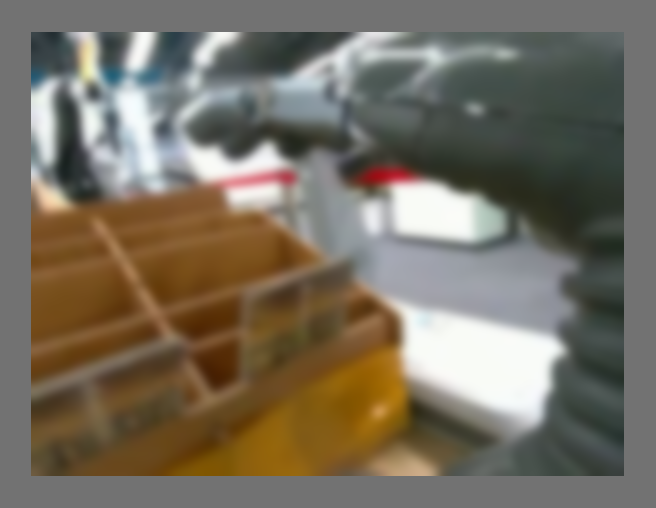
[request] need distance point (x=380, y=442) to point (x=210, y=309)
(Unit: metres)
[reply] 0.108 meters
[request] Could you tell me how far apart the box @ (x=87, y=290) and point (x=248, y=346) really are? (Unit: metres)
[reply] 0.108 meters
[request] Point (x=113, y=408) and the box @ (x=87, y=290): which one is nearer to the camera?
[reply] point (x=113, y=408)
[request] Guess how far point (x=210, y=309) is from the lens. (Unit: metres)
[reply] 0.190 meters
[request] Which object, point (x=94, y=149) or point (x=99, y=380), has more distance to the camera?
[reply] point (x=94, y=149)
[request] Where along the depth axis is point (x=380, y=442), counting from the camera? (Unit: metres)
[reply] 0.205 meters
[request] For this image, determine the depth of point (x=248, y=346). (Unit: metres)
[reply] 0.144 meters
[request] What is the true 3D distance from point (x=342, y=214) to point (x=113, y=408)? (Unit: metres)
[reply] 1.428 meters
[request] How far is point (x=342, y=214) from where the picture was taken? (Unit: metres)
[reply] 1.523 meters
